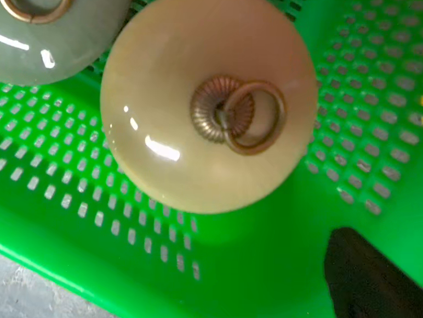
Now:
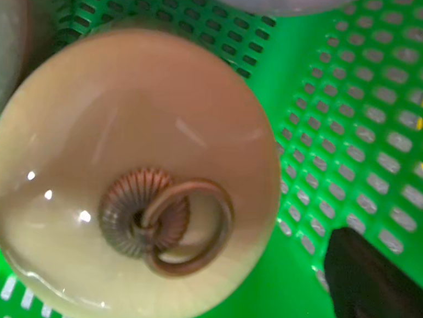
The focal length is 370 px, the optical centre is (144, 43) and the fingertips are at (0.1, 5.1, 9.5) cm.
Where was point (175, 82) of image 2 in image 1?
[243, 17]
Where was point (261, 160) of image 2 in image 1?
[303, 79]
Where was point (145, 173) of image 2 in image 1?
[224, 78]
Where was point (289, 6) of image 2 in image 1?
out of view
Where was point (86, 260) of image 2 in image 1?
[178, 143]
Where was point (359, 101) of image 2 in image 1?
[372, 61]
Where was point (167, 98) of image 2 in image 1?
[237, 28]
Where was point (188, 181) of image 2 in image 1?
[255, 82]
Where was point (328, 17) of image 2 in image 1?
out of view
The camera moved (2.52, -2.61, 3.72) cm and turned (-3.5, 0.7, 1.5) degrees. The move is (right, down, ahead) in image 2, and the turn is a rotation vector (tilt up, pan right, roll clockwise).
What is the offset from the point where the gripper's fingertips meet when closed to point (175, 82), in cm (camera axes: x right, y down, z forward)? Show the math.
Match in image 1: (243, 17)
Lens distortion: small
Without the rotation = (243, 17) rotated by (3.5, -0.7, -1.5) degrees = (238, -8)
Shift in y = -8 - 82 = -90 px
Pixels from centre = -8 - 43 = -51 px
Depth = (focal length · move down - pixels from centre · move ahead) / shift = (370 · (-2.61) - (-51) · 3.72) / (-90) = (-965.7 - (-189.72)) / (-90) = -775.98 / (-90) = 8.6 cm
Right of the camera = (x - centre x) · depth / focal length = (175 - 144) · 8.6 / 370 = 0.7 cm
Down from the camera = (y - centre y) · depth / focal length = (82 - 43) · 8.6 / 370 = 0.9 cm
From the fingertips = (right, down, depth) - fingertips = (0.7, 0.9, 8.6) - (0.1, 5.1, 9.5) = (0.6, -4.2, -0.9) cm
Would closing now pinch that exact spot? no
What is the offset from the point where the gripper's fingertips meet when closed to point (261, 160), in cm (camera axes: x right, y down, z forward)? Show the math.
Match in image 1: (303, 79)
Lens distortion: small
Without the rotation = (303, 79) rotated by (3.5, -0.7, -1.5) degrees = (298, 52)
Shift in y = 52 - 160 = -108 px
Pixels from centre = 52 - 43 = 9 px
Depth = (focal length · move down - pixels from centre · move ahead) / shift = (370 · (-2.61) - 9 · 3.72) / (-108) = (-965.7 - 33.48) / (-108) = -999.18 / (-108) = 9.3 cm
Right of the camera ≈ 2.9 cm
Down from the camera ≈ 2.7 cm
From the fingertips = (right, down, depth) - fingertips = (2.9, 2.7, 9.3) - (0.1, 5.1, 9.5) = (2.8, -2.4, -0.2) cm
Would closing now pinch that exact spot? no
